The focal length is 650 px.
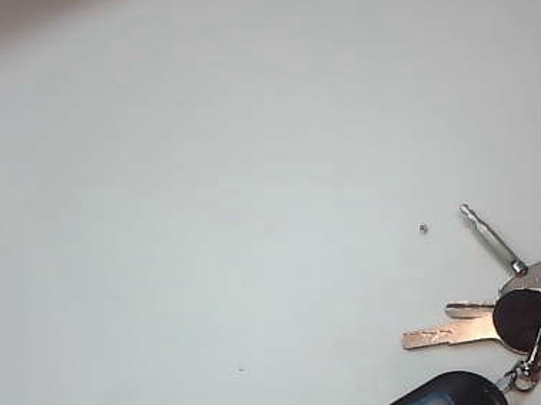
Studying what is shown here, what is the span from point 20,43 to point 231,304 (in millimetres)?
269

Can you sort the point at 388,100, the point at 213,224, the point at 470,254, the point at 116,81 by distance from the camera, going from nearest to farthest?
the point at 470,254 < the point at 213,224 < the point at 388,100 < the point at 116,81

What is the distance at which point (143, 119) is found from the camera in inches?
15.40

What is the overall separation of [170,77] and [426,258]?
0.669 feet

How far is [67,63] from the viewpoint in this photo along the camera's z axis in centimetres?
43.7

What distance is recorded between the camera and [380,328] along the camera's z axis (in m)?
0.280

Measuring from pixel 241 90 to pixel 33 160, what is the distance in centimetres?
12.7

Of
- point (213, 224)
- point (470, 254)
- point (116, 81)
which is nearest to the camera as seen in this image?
point (470, 254)

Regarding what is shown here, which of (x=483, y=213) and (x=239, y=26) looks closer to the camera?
(x=483, y=213)

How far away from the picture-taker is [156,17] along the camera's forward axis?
0.455 m

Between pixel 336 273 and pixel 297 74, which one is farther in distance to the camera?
pixel 297 74

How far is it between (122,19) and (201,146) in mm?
145

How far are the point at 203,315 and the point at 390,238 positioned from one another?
0.315 ft

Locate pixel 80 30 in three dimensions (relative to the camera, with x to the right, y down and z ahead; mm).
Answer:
(-129, -117, 458)

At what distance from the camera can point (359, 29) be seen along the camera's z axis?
0.413 metres

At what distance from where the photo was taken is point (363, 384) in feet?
0.869

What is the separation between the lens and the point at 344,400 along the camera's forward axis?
262 mm

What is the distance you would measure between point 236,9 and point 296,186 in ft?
0.546

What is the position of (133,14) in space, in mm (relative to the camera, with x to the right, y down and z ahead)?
(-94, -129, 461)

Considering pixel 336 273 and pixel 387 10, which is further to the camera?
pixel 387 10

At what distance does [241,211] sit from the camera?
0.334m

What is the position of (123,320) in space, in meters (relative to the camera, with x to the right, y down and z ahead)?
(-0.068, 0.055, 0.304)

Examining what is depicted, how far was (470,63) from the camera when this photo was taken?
37.8 cm
